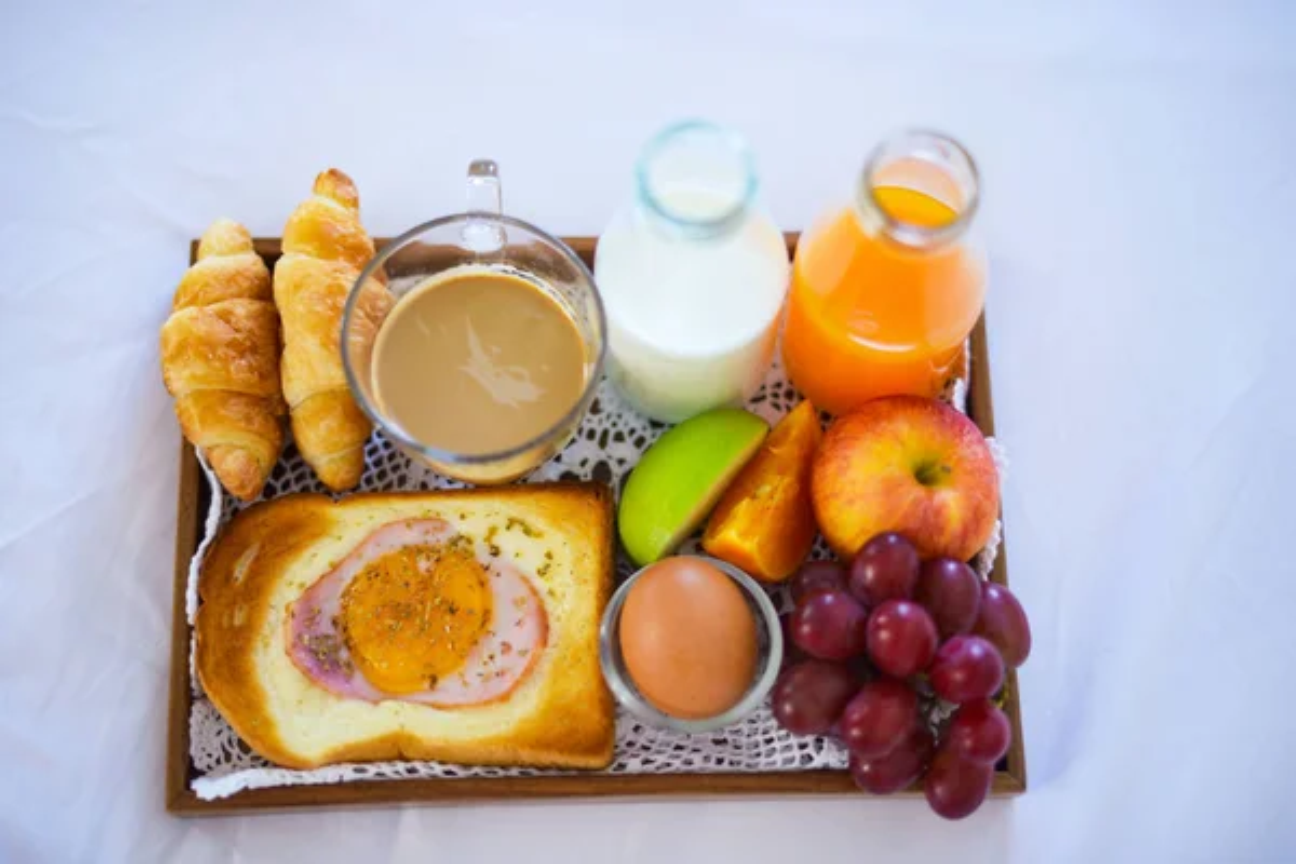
the golden croissant crust at x=318, y=325 long side: 11 centimeters
the toast slice at x=407, y=726 long side: 14 centimeters
the white lace doily long side: 28 centimeters
the wooden tray long side: 28 centimeters
